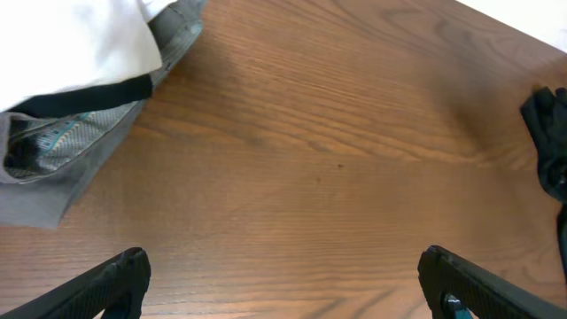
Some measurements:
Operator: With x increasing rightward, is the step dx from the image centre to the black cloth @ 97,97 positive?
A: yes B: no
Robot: B: no
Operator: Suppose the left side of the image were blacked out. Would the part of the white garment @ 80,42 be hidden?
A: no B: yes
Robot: B: yes
